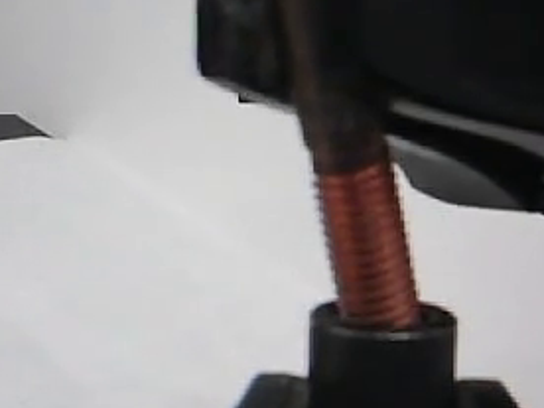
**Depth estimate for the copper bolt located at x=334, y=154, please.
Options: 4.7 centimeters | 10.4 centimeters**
10.4 centimeters

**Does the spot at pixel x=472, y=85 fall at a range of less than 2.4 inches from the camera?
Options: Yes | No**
No

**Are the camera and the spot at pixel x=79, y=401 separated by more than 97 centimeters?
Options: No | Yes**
No

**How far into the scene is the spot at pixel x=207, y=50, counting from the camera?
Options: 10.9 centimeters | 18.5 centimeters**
10.9 centimeters

